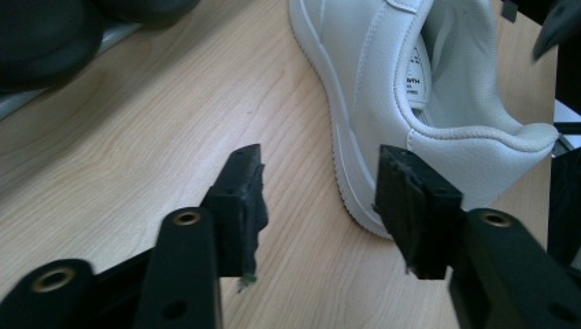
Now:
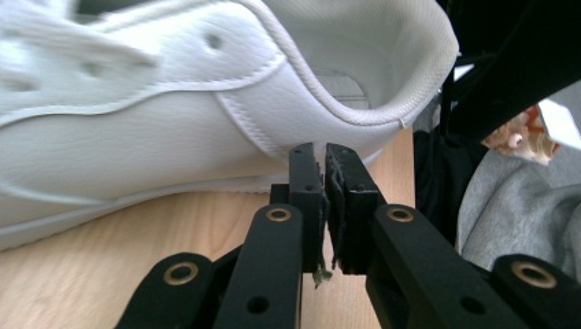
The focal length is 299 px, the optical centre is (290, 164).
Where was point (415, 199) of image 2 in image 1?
[547, 195]
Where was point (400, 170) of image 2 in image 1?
[536, 171]
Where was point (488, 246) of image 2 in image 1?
out of view
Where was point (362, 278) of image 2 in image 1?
hidden
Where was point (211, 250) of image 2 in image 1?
hidden
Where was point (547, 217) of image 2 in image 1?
out of view
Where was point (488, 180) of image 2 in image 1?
out of view
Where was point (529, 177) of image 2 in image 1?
out of view
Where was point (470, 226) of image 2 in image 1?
out of view
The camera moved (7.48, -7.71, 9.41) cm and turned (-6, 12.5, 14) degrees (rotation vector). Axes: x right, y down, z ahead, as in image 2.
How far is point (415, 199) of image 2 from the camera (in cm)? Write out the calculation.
Match in image 1: (547, 195)
Lens distortion: small
Without the rotation = (547, 195) rotated by (6, -12.5, -14) degrees = (448, 114)
Disparity in y = 114 - 199 = -85 px
Pixels from centre = 114 - 164 = -50 px
Depth = (focal length * move down - pixels from centre * move ahead) / disparity = (299 * (-7.71) - (-50) * 9.41) / (-85) = (-2305.29 - (-470.5)) / (-85) = -1834.79 / (-85) = 21.6 cm
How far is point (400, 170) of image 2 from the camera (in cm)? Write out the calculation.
Match in image 1: (536, 171)
Lens distortion: small
Without the rotation = (536, 171) rotated by (6, -12.5, -14) degrees = (436, 96)
Disparity in y = 96 - 170 = -74 px
Pixels from centre = 96 - 164 = -68 px
Depth = (focal length * move down - pixels from centre * move ahead) / disparity = (299 * (-7.71) - (-68) * 9.41) / (-74) = (-2305.29 - (-639.88)) / (-74) = -1665.41 / (-74) = 22.5 cm
